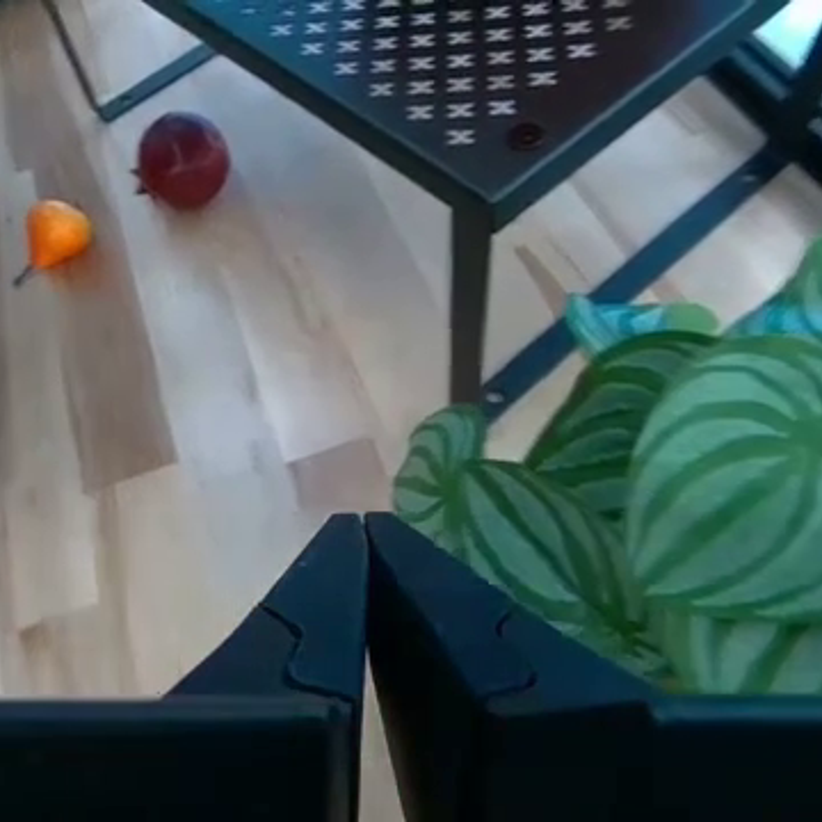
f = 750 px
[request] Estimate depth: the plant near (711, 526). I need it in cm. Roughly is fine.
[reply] 15 cm.
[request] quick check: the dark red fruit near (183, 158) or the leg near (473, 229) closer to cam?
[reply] The leg.
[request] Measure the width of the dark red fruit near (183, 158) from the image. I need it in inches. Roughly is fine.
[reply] 2 in.
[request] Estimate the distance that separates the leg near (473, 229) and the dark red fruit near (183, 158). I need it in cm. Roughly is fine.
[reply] 22 cm.
